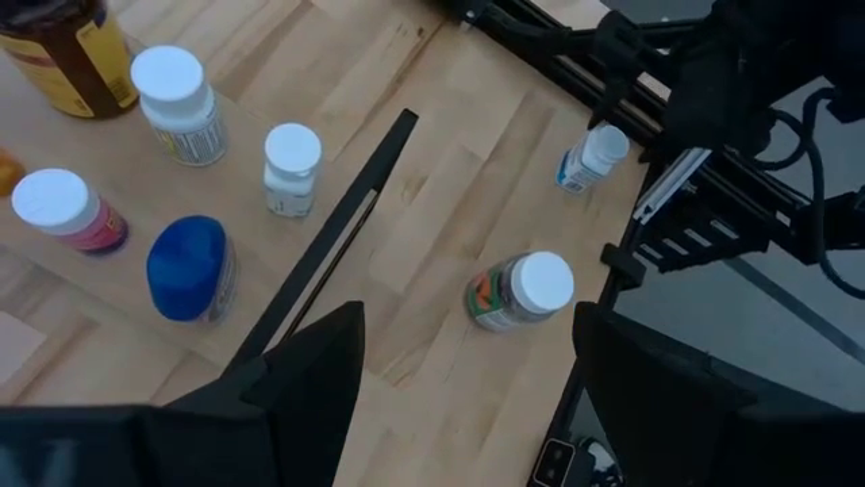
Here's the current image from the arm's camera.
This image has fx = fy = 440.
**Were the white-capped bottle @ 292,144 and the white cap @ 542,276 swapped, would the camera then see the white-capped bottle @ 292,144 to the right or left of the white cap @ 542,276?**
right

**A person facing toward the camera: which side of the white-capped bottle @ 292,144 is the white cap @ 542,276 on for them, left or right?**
left

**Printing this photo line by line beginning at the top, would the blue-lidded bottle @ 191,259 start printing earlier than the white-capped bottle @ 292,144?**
no

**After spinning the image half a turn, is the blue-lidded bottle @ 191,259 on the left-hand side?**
no

